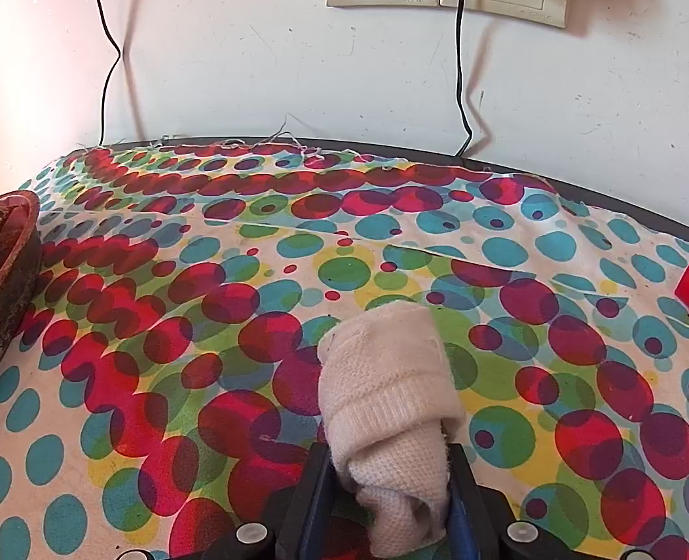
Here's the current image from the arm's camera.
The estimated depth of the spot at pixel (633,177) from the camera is 24 centimetres.
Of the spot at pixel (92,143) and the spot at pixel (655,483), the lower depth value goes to the spot at pixel (655,483).
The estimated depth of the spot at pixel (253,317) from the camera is 18 centimetres.
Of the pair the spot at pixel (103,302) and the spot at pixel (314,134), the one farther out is the spot at pixel (314,134).
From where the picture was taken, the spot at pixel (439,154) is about 30 centimetres away.
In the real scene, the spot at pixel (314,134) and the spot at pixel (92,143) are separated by 35 centimetres, point to point.
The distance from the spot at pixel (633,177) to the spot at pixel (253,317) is 28 centimetres.
